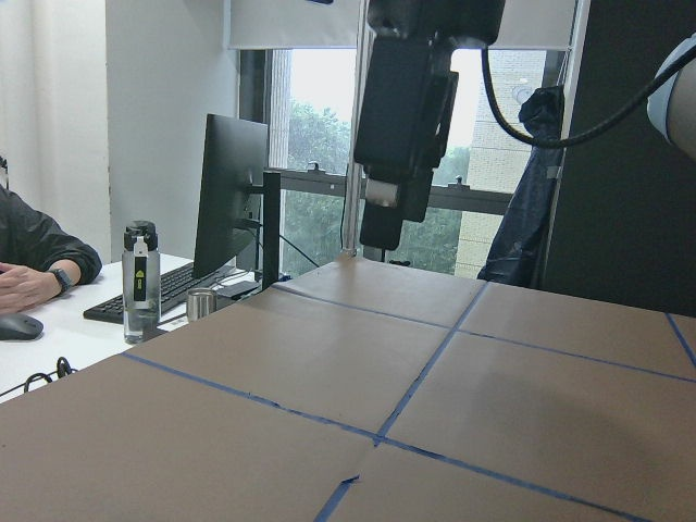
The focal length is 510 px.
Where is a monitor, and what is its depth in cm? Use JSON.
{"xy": [235, 151], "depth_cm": 111.0}
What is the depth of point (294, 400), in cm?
63.5
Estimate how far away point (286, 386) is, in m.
0.669
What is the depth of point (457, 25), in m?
0.273
